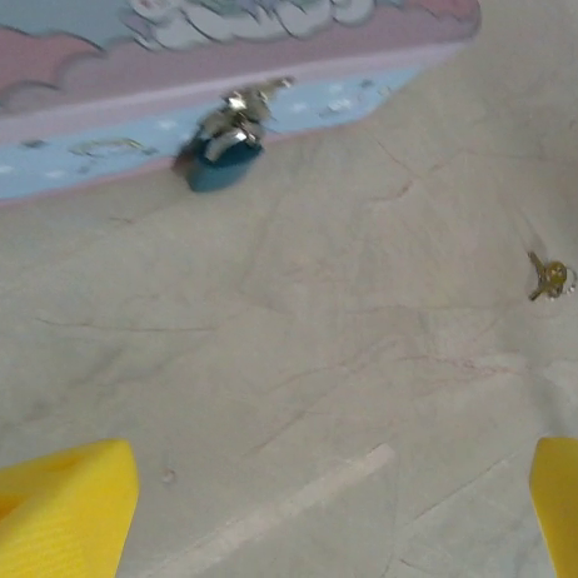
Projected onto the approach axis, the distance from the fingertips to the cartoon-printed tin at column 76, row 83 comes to 4.9 cm.
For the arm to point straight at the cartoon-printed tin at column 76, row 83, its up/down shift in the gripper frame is 6.4 cm up.
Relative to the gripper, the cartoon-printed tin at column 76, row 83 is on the left.
